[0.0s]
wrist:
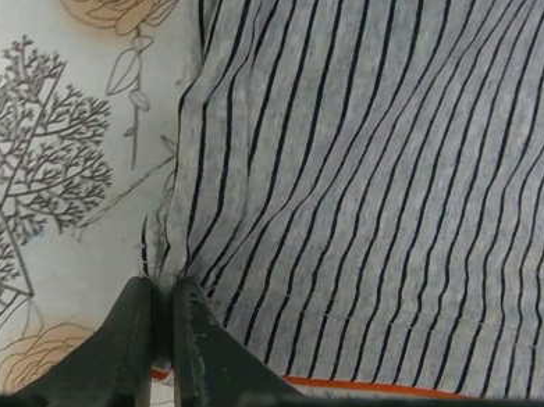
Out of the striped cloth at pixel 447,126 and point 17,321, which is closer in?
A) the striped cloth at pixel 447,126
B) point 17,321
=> B
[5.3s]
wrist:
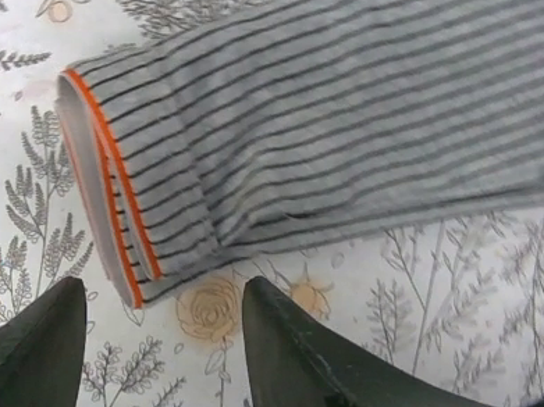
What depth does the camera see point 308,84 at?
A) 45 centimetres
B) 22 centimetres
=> B
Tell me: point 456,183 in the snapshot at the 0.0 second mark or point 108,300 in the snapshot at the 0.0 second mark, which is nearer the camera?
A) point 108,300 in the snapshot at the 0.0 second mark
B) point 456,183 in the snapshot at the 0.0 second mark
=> A
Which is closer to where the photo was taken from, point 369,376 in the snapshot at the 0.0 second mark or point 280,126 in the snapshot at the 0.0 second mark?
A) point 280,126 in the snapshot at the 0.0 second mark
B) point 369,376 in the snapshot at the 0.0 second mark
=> A
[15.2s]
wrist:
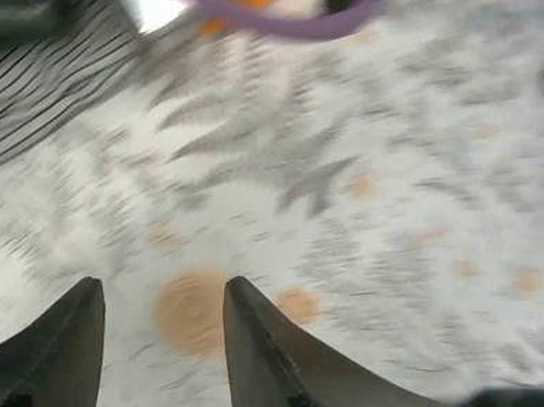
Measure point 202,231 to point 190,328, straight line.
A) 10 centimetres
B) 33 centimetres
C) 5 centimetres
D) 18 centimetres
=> C
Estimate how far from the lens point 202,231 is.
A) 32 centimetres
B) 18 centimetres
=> A
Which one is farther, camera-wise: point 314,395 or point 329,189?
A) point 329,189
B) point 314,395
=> A
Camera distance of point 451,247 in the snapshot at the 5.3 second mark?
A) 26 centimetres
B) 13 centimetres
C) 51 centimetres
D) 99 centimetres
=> A
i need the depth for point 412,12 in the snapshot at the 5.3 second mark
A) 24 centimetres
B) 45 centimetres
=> A
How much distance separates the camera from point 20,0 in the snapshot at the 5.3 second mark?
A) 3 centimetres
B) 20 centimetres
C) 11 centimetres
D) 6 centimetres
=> B
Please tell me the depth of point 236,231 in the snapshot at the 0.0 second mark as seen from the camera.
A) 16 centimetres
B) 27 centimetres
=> A
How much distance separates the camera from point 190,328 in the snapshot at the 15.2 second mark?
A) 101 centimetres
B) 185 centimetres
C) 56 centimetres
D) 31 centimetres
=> D
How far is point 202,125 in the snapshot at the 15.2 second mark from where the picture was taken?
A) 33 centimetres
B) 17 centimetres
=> A
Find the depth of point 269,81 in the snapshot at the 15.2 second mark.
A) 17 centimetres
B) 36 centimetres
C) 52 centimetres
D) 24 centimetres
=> B
